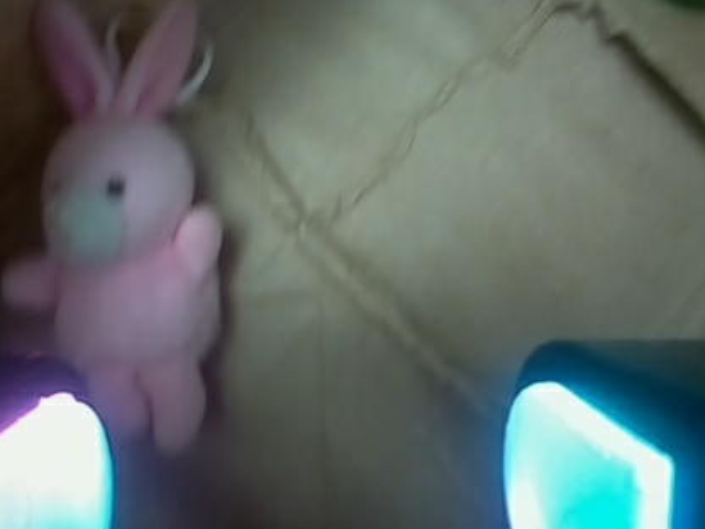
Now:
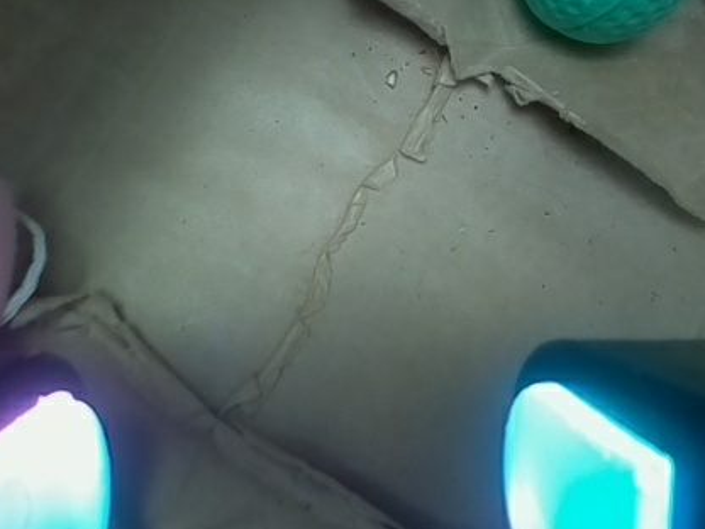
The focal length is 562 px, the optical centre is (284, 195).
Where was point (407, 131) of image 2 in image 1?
[506, 38]
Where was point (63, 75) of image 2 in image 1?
out of view
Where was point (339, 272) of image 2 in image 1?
[421, 136]
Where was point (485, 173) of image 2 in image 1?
[564, 86]
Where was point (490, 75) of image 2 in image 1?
[590, 4]
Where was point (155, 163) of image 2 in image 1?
[298, 21]
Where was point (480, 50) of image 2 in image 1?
out of view
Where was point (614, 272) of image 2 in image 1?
[653, 192]
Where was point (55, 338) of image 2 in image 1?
[199, 132]
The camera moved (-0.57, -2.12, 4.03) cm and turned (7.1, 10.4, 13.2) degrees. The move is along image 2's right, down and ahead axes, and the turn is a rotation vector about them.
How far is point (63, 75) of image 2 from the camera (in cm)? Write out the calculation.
Match in image 1: out of view, so can't triangulate
Estimated depth: about 13.5 cm
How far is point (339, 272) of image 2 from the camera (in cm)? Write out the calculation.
Match in image 1: (421, 136)
Lens distortion: small
Without the rotation = (421, 136) rotated by (-7.1, -10.4, -13.2) degrees = (308, 189)
Parallax in y = 189 - 272 = -83 px
Pixels from centre = 189 - 195 = -6 px
Depth = (focal length * move down - pixels from centre * move ahead) / parallax = (562 * (-2.12) - (-6) * 4.03) / (-83) = (-1191.44 - (-24.18)) / (-83) = -1167.26 / (-83) = 14.1 cm
